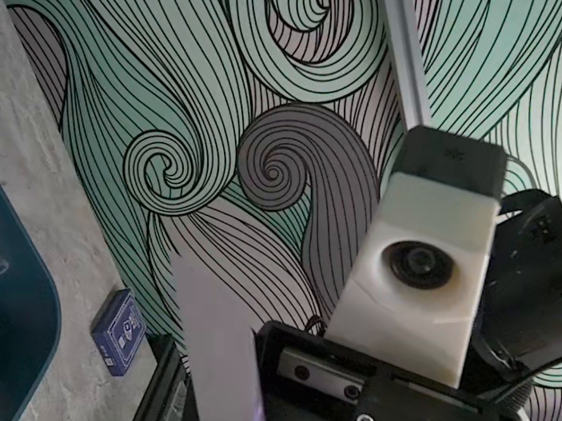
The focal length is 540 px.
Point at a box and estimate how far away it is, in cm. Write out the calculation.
Pixel: (120, 321)
Edges: (105, 303), (133, 358)
Apparent size = √((133 − 105)² + (358 − 303)²) = 62 px
Real size ≈ 7.2 cm
Depth = focal length × real size / apparent size = 540 × 7.2 / 62 = 62.7 cm
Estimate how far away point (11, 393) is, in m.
0.402
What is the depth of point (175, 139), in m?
0.703
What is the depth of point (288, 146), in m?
0.693
